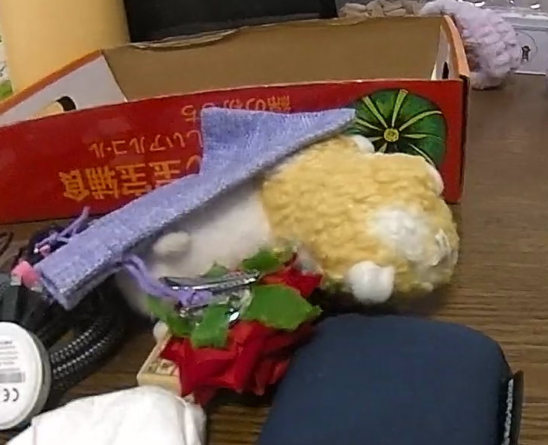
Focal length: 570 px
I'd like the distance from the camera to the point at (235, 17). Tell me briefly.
The depth is 0.631 metres.
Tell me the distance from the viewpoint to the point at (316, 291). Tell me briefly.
Roughly 0.191 metres from the viewpoint.
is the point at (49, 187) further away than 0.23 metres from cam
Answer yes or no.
Yes
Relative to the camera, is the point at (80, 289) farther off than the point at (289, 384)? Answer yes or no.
Yes
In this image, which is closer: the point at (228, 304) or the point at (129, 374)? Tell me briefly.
The point at (228, 304) is nearer the lens.
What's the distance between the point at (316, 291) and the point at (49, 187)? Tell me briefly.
The distance is about 0.230 metres.
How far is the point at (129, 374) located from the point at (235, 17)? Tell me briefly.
Best guess: 0.509 metres.
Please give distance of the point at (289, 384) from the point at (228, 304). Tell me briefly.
I get 0.033 metres.
